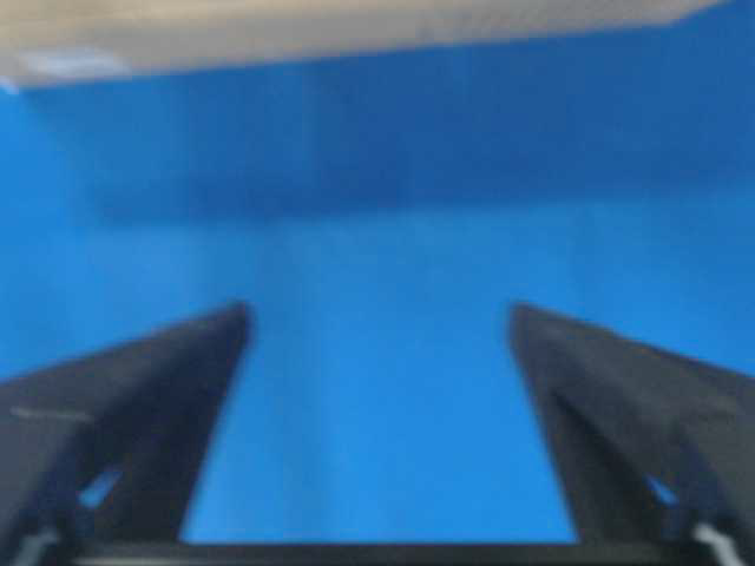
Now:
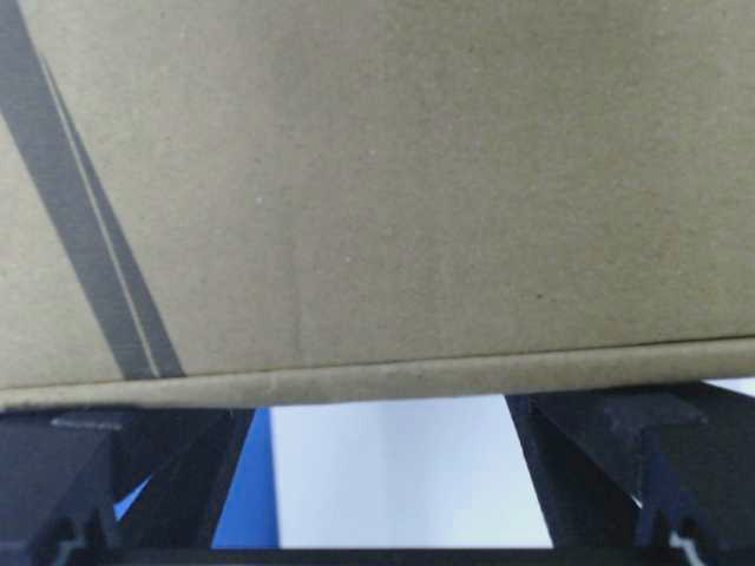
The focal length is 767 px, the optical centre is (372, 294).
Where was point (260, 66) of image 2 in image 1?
out of view
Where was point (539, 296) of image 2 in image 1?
out of view
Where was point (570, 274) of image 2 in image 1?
out of view
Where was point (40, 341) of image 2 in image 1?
out of view
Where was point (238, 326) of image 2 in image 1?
out of view
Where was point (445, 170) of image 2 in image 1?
out of view
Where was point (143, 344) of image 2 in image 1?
out of view
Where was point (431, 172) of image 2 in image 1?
out of view
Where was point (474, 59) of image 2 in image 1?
out of view
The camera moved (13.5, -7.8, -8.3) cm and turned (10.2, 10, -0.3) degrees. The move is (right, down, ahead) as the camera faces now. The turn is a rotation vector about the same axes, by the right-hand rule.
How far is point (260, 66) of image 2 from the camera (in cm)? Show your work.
In image 1: out of view, so can't triangulate
Depth ~ 8.3 cm
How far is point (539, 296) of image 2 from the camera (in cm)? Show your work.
In image 1: out of view, so can't triangulate
Depth ~ 9.0 cm
